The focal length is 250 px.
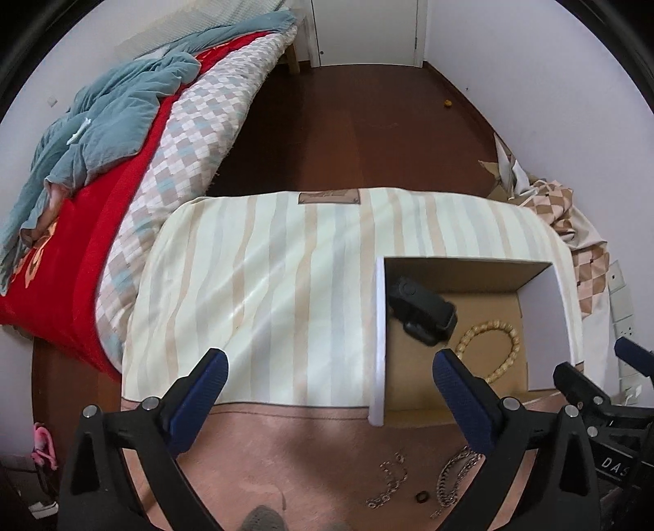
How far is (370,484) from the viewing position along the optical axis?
167mm

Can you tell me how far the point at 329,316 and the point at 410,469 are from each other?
0.556ft

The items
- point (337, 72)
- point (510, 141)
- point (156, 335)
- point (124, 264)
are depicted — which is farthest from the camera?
point (337, 72)

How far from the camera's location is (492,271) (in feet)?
0.614

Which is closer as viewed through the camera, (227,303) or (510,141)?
(227,303)

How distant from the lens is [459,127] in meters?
1.040

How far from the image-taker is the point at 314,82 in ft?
4.410

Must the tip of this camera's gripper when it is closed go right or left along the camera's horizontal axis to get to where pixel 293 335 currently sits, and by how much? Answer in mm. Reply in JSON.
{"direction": "left", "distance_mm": 32}

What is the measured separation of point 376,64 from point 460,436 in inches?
91.33

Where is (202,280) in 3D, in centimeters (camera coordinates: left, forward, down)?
(14.3, 25.8, 0.3)

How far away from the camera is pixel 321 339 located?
0.741 ft

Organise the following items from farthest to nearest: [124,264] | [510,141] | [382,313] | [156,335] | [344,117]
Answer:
[344,117] → [510,141] → [124,264] → [156,335] → [382,313]

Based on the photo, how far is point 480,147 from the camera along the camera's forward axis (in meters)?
0.968

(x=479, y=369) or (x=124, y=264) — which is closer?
(x=479, y=369)

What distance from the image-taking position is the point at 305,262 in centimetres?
25.1

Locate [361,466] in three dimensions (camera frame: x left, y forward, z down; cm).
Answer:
(-2.9, 17.6, 16.9)

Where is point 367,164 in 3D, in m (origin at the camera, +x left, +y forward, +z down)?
(-0.156, 0.933, -0.457)

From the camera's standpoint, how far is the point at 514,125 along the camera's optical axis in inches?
29.36

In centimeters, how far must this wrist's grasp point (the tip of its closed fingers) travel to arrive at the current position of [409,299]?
8.1

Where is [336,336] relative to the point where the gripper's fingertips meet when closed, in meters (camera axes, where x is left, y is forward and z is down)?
(-0.007, 0.096, 0.020)

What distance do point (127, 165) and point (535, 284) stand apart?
64.0 centimetres

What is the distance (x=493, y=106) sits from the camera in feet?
2.801

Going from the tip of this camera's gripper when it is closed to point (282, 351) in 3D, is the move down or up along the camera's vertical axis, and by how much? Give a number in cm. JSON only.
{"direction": "down", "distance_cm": 3.3}

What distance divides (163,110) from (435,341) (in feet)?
2.259

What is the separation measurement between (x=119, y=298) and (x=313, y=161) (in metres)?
0.905

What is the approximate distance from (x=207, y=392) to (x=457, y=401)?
0.099 metres
